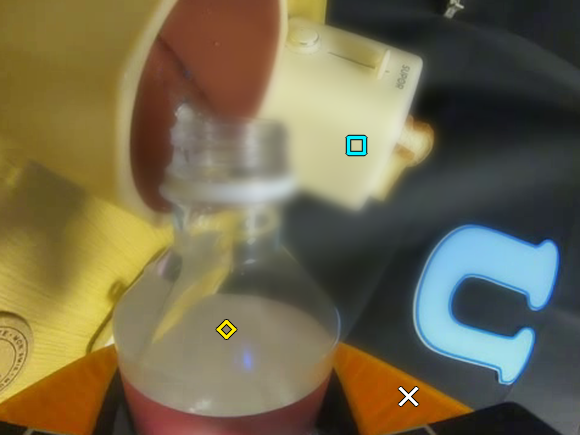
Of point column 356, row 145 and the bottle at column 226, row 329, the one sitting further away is point column 356, row 145.
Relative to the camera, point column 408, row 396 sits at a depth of 0.103 m.
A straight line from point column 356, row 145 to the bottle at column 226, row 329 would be 0.311 m long.
